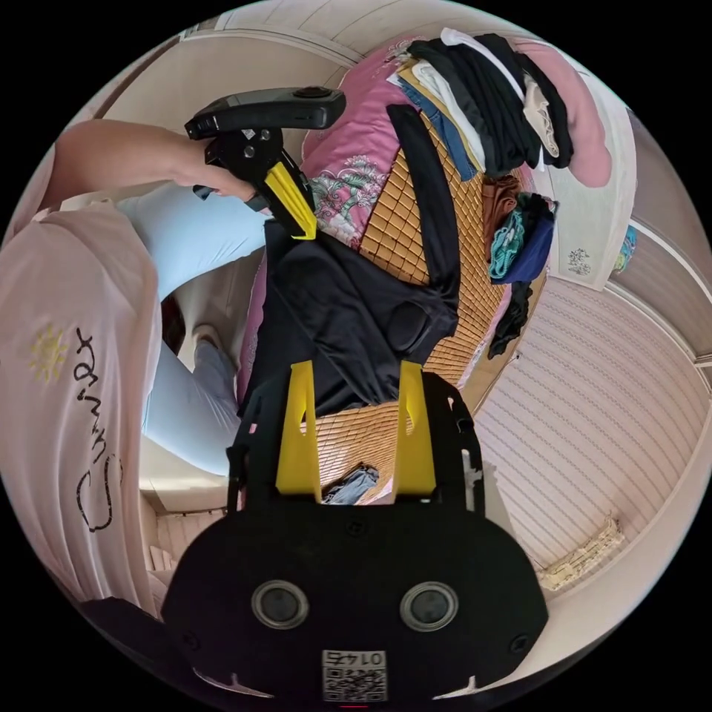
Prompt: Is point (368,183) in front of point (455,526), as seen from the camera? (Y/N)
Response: N

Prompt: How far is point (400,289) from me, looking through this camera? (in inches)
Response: I'd estimate 16.9 inches.

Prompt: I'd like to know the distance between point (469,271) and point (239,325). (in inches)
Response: Around 34.8 inches.

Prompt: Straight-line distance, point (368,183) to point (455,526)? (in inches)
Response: roughly 17.3 inches

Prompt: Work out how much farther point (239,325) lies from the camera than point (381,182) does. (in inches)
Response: by 18.9 inches

